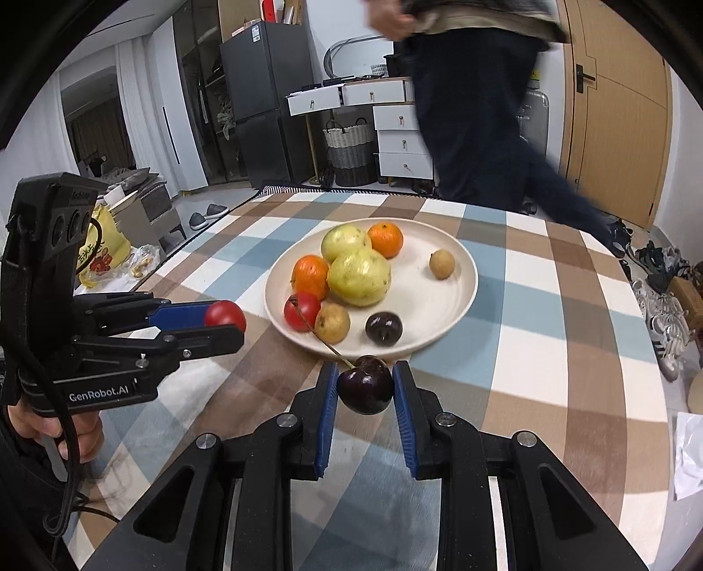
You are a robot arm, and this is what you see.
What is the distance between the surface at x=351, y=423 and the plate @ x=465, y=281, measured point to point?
Around 172 millimeters
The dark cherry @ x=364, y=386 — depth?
Around 114 millimeters
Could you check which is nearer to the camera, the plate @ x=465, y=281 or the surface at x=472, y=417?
The surface at x=472, y=417
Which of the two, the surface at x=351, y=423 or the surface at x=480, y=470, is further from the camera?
The surface at x=351, y=423
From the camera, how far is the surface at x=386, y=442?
Around 168 millimeters
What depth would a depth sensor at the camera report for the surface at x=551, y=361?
Around 191 millimeters
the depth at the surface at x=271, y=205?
Around 517 millimeters
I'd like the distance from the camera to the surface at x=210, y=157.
Around 2421 millimeters
